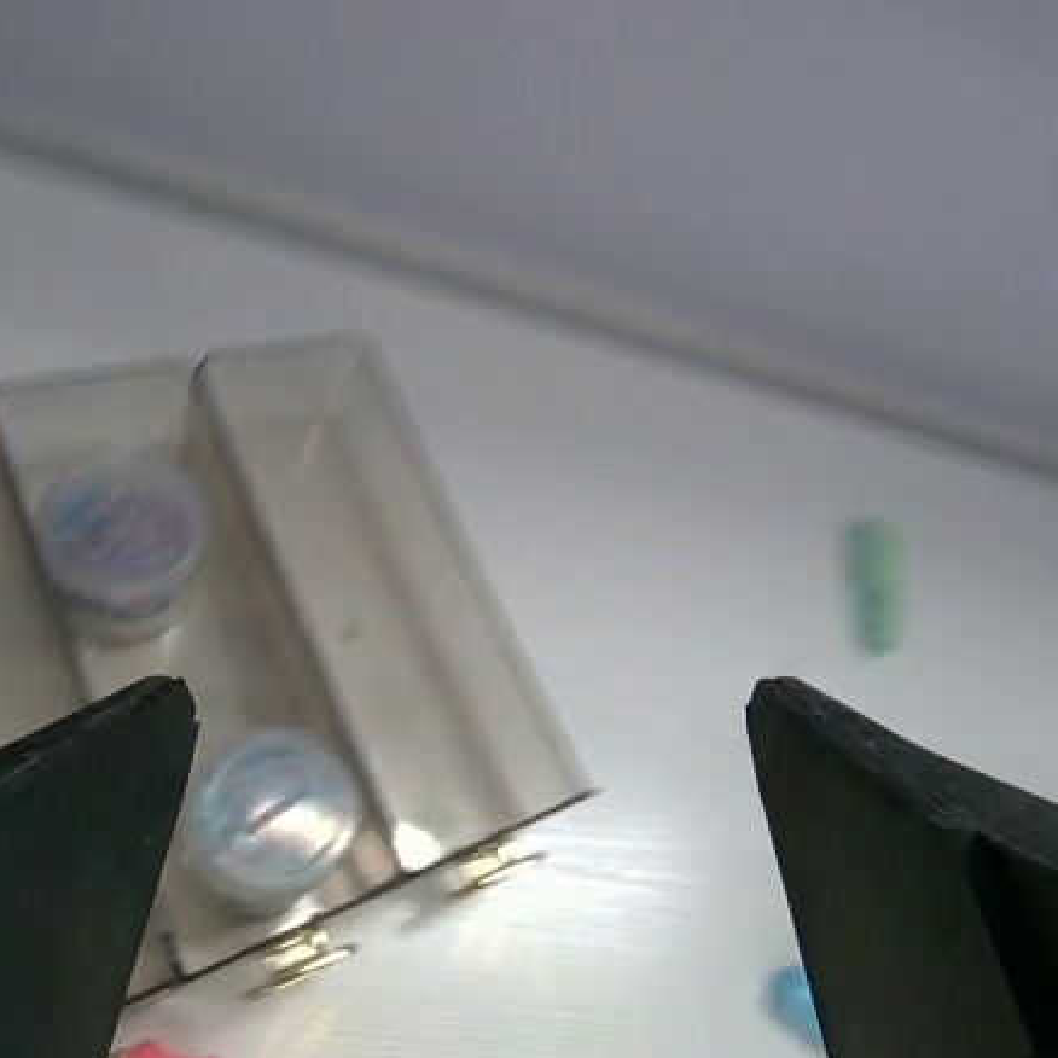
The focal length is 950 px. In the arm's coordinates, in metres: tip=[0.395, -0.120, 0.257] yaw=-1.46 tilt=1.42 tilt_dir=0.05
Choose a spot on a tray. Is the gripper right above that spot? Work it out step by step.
Tray: pixel (469, 568)
Where the gripper would land: (248, 942)
Offset right in the picture ≈ 0.082 m
Offset up in the picture ≈ 0.173 m
Picture right, in the arm's axes = (cos(yaw), sin(yaw)) = (cos(-1.46), sin(-1.46)) = (0.111, -0.994)
Picture up, in the arm's axes = (-sin(yaw), cos(yaw)) = (0.994, 0.111)
Move = offset right * picture right + offset up * picture up = 0.082 * (0.111, -0.994) + 0.173 * (0.994, 0.111) = (0.181, -0.062) m
Goal = tip + move = (0.395, -0.120) + (0.181, -0.062) = (0.576, -0.182) m
Distance to move = sqrt(0.181^2 + (-0.062)^2) = 0.191 m
Lined up (within 0.02 m)? 0.191 >= 0.02, so no
